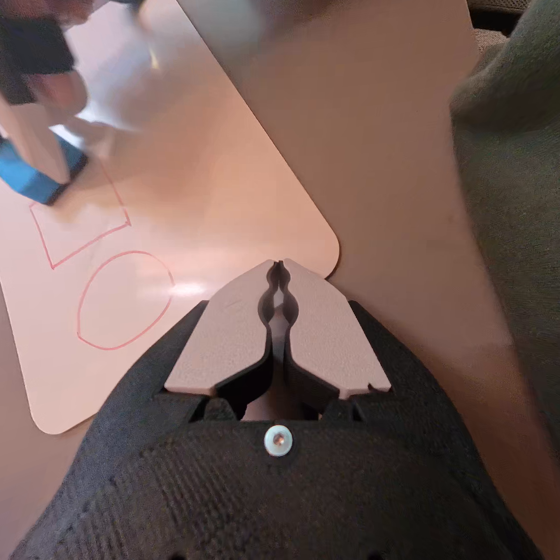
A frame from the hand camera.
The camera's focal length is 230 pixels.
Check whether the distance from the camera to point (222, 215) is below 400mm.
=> Yes.
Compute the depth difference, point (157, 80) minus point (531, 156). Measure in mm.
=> 74
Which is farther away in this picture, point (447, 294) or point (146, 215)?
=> point (146, 215)
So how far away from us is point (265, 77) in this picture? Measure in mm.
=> 178
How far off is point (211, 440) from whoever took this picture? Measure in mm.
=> 50
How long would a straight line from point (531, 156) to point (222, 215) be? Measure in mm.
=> 174
